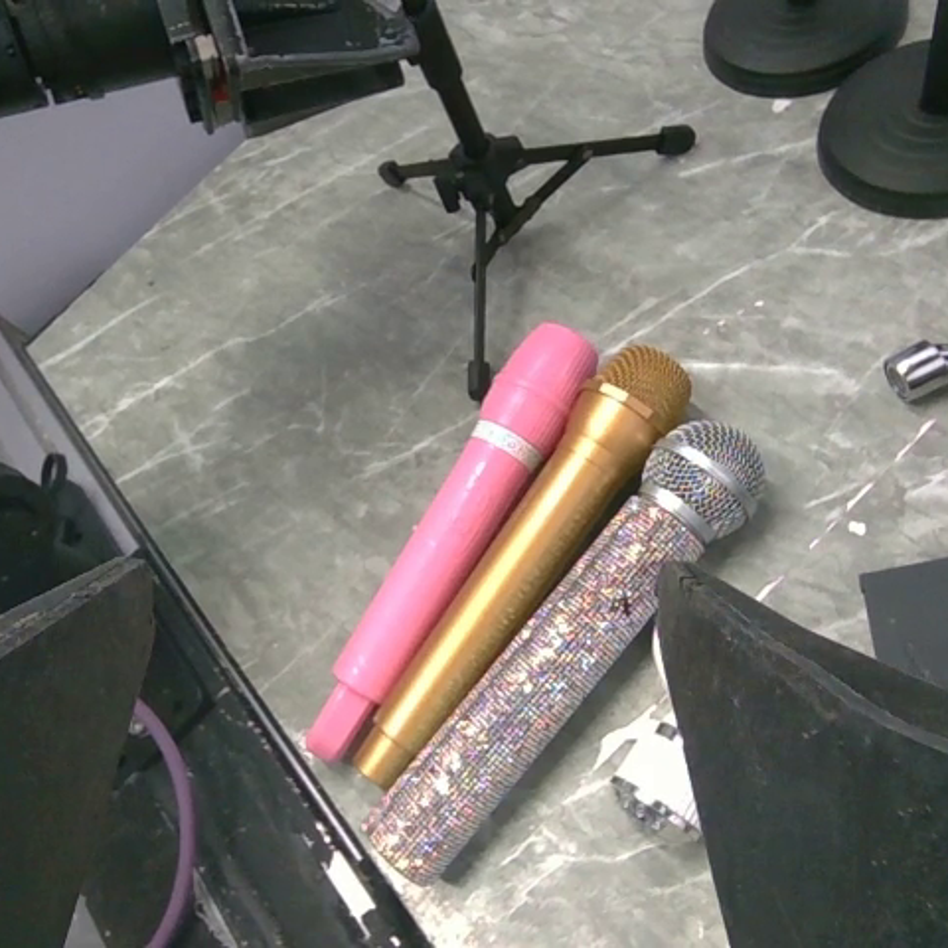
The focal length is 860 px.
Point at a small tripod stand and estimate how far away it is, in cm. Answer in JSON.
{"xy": [471, 176], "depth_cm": 45.5}
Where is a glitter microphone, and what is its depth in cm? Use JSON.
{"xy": [704, 473], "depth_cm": 35.6}
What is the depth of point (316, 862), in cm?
39.2
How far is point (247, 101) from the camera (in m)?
0.383
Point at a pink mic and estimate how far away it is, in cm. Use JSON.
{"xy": [553, 360], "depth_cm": 41.3}
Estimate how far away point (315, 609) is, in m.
0.451
